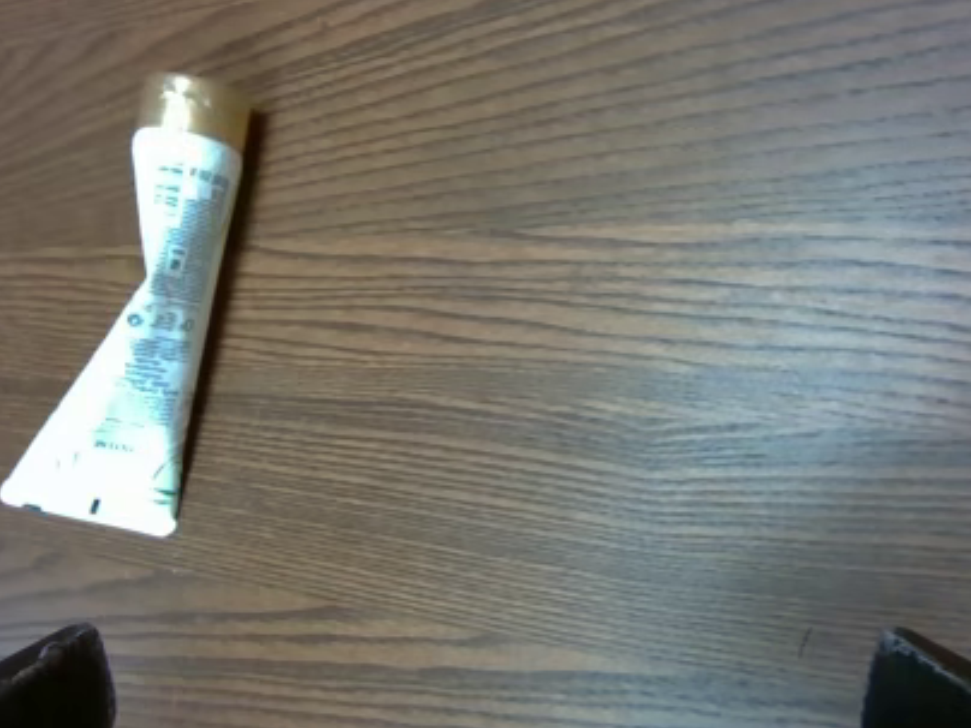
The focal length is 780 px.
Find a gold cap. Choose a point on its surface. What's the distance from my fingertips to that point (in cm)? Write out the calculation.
Where the fingertips would meet: pixel (481, 669), depth ≈ 9.5 cm
Gold cap: pixel (193, 106), depth ≈ 33.6 cm
Ahead = object depth − fingertip depth = 33.6 − 9.5 = 24.1 cm
Right of the fingertips ≈ -12.5 cm
Down from the fingertips ≈ -15.4 cm
Straight-line distance = √(ahead² + right² + down²) = √(24.1² + (-12.5)² + (-15.4)²) = 31.2 cm
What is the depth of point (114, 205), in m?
0.413
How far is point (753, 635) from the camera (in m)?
0.273
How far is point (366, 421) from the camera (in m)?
0.342
